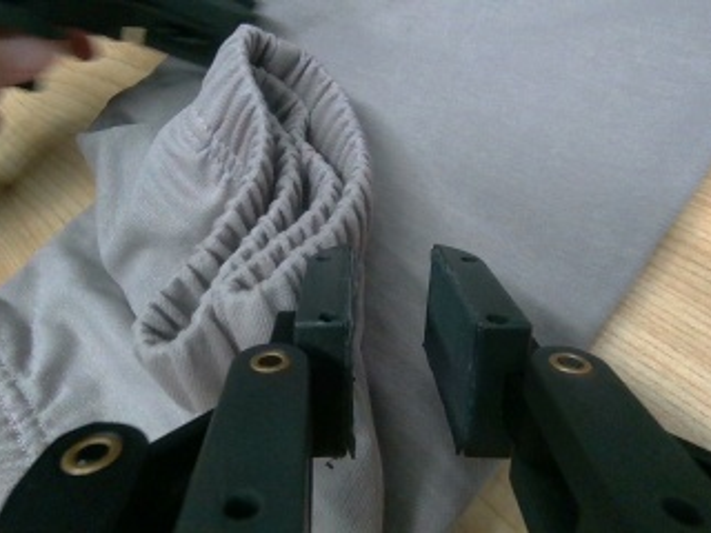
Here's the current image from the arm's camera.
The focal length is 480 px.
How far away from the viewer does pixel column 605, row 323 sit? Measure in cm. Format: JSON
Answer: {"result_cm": 11.7}
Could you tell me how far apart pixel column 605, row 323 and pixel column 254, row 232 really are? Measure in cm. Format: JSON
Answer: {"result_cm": 9.1}
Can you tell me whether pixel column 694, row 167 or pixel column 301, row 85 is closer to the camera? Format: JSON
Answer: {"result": "pixel column 694, row 167"}
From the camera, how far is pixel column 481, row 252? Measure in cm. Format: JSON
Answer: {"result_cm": 13.7}
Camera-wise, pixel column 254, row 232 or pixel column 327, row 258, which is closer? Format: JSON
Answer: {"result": "pixel column 327, row 258"}
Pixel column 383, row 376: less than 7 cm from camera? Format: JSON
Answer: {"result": false}
